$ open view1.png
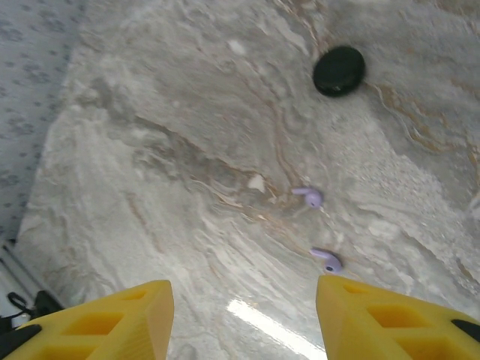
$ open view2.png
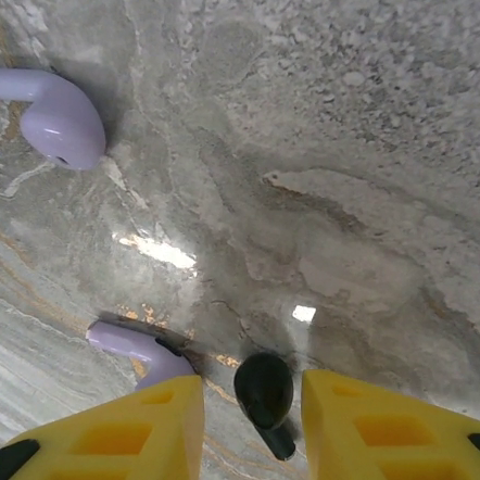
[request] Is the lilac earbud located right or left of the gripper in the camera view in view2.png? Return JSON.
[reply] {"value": "left"}
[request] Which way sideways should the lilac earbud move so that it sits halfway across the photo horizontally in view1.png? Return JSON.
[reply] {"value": "left"}
